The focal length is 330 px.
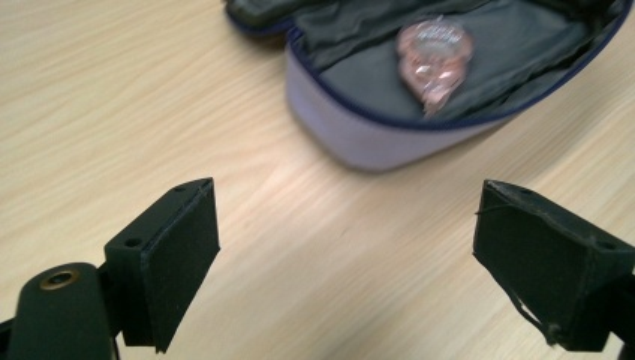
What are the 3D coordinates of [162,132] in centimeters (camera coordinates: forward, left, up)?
(21.1, 10.1, 3.1)

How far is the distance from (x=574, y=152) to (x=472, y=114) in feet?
0.210

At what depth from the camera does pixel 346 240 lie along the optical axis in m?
0.169

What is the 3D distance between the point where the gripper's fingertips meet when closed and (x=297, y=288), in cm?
6.5

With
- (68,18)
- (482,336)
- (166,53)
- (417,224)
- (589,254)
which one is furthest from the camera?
(68,18)

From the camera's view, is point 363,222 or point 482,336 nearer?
point 482,336

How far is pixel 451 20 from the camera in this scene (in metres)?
0.253

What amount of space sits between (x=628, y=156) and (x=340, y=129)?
175 millimetres

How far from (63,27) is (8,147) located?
131mm

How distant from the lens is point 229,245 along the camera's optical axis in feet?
0.556

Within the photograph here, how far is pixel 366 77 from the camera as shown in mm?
220

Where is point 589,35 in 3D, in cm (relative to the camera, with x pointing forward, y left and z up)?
(22.0, -18.5, 9.9)

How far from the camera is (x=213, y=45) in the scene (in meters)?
0.257

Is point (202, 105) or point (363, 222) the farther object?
point (202, 105)

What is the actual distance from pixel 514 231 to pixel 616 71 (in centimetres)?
23.8

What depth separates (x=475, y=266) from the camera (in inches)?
6.31

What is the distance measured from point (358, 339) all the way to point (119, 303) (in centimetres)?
10.8

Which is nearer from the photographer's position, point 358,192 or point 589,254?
point 589,254

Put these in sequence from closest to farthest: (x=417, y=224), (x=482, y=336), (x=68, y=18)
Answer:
1. (x=482, y=336)
2. (x=417, y=224)
3. (x=68, y=18)

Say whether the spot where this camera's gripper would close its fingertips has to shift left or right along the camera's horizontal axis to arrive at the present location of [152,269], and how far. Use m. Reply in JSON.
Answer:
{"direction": "left", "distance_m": 0.043}

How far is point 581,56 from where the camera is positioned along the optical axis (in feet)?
0.643

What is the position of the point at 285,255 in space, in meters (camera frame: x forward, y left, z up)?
(0.166, 0.017, -0.038)

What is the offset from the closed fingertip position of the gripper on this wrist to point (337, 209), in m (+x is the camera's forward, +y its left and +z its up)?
(0.065, -0.001, -0.008)

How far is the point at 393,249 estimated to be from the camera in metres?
0.166

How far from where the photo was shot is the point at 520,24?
244mm

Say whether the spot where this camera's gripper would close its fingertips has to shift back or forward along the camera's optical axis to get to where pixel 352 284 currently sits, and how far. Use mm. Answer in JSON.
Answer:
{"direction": "forward", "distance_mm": 44}

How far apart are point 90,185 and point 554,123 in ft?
0.950
